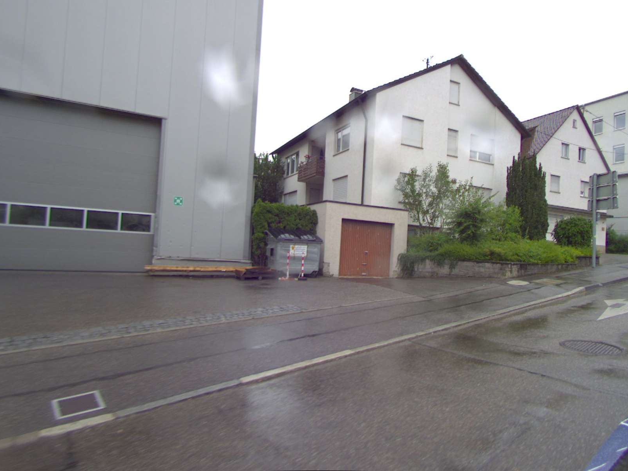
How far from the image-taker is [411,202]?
1713cm

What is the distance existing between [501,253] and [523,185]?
8861mm

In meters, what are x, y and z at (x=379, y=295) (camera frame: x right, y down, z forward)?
(1.53, 1.35, 9.06)

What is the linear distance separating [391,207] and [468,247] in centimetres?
338

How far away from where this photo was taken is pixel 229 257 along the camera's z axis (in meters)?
13.8

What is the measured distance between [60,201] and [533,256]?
15.9 m

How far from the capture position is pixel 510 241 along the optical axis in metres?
15.0

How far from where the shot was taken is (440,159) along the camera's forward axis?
19865 mm

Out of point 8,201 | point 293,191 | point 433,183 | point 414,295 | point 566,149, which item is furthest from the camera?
point 566,149

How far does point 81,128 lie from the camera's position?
40.7 ft

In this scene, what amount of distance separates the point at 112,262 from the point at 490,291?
11.4 metres

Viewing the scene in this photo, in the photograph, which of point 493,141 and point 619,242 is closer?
point 493,141

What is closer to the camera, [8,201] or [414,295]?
[414,295]

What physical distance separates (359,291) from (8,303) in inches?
280

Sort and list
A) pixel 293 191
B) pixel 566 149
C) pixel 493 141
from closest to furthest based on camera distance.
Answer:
1. pixel 493 141
2. pixel 293 191
3. pixel 566 149

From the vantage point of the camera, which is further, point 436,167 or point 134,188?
point 436,167

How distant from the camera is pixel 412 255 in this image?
15.4 meters

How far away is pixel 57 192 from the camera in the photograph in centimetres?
1211

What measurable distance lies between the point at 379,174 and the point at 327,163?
17.3 ft

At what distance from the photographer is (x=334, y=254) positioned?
47.7ft

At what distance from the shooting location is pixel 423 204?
1910cm

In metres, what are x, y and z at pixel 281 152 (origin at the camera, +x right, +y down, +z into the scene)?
(-2.57, -6.33, 30.70)

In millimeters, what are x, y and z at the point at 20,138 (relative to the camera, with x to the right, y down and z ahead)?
(-8747, -2781, 11746)
